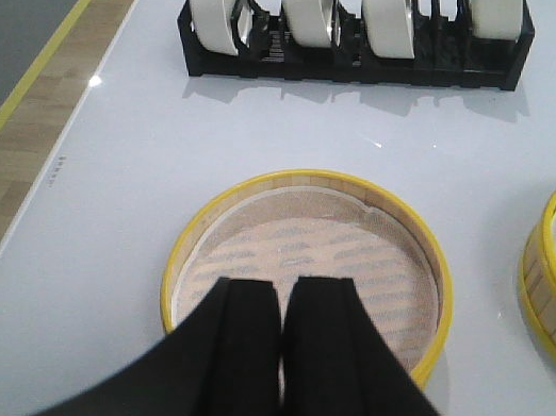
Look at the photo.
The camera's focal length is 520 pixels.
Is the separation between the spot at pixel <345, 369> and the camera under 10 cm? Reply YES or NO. YES
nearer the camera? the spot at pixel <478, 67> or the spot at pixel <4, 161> The closer one is the spot at pixel <478, 67>.
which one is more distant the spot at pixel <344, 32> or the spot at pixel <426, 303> Probably the spot at pixel <344, 32>.
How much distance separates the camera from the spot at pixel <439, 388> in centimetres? Somewhere near 41.0 cm.
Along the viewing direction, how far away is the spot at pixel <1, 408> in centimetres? It's about 42.0 cm away.
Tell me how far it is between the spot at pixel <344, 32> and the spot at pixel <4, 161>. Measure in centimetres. Looks like 145.5 cm.
